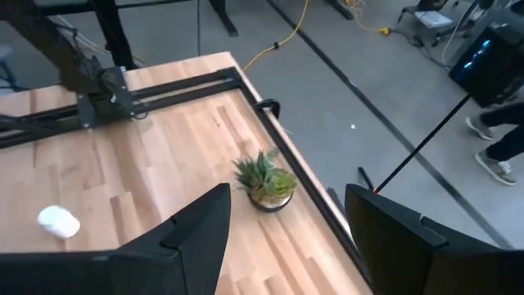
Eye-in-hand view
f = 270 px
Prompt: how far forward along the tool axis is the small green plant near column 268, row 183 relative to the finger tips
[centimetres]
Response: 39 cm

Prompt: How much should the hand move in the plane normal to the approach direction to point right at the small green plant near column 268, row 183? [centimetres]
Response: left: 1 cm; down: 20 cm

